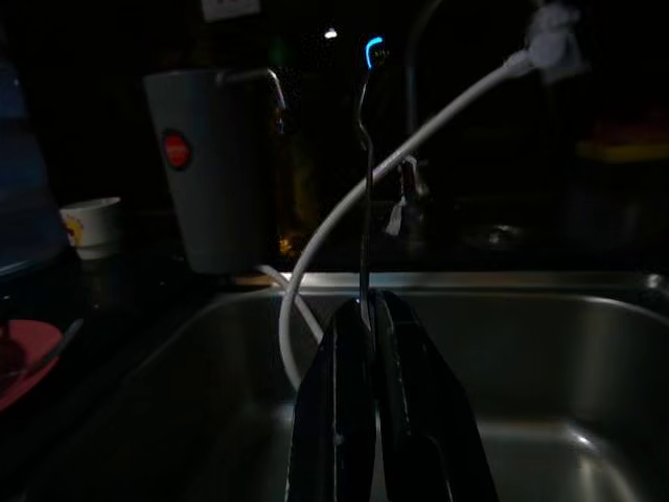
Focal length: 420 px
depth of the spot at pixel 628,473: 15.9 in
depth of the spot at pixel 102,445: 13.6 in
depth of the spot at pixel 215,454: 19.3 in
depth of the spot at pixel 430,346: 3.1 in
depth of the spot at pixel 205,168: 19.2 in
